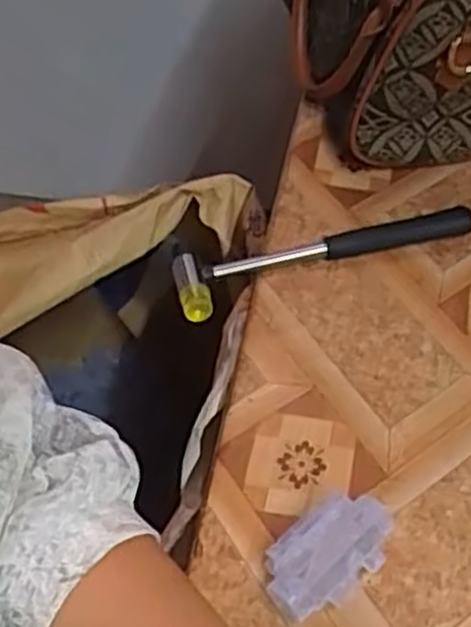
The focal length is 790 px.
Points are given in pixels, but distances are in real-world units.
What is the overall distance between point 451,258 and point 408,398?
0.414 feet

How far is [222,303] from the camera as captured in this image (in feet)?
3.669

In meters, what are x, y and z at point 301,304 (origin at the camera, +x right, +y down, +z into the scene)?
(0.044, -0.005, 0.519)

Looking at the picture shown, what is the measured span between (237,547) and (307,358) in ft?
0.438

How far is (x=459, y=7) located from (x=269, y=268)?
0.206 m

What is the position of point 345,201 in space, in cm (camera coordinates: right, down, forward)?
(8.3, -8.2, 58.3)

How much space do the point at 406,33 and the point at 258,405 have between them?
262mm

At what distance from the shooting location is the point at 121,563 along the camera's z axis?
0.308m

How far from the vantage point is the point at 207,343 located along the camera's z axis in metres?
1.174

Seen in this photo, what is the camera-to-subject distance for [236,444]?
450 mm

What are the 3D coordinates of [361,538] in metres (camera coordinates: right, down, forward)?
(0.063, 0.114, 0.382)

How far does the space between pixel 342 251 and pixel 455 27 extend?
0.160 metres

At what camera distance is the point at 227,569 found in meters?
0.400

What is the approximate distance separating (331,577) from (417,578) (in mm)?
52

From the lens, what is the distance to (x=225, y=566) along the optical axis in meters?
0.400

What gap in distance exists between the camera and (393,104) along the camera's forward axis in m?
0.554

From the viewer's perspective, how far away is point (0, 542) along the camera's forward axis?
0.309 m

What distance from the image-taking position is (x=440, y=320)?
0.508m

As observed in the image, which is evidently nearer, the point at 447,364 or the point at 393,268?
the point at 447,364
